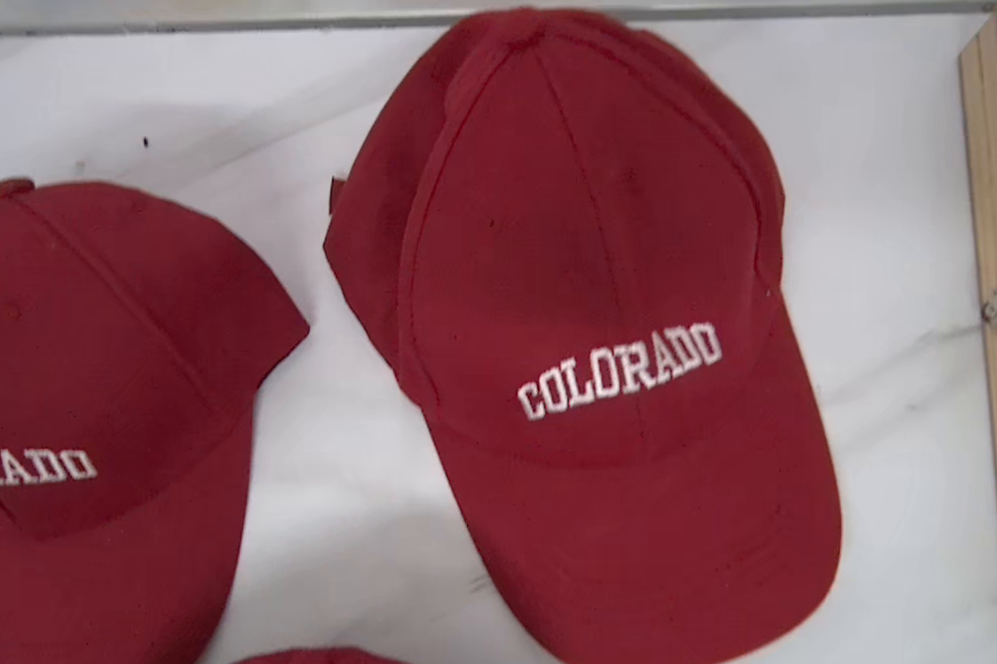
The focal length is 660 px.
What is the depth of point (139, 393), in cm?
25.3
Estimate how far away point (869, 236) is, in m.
0.30
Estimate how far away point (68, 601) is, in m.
0.29
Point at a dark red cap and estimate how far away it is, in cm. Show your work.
Position in the image: (556, 242)
Edge pixels: (454, 27), (773, 638)
Size in pixels = sqrt((773 - 454)^2 + (638 - 27)^2) = 689 px
True size: about 25.4 cm
Depth = focal length * true size / size in pixels = 660 * 25.4 / 689 = 24.3 cm
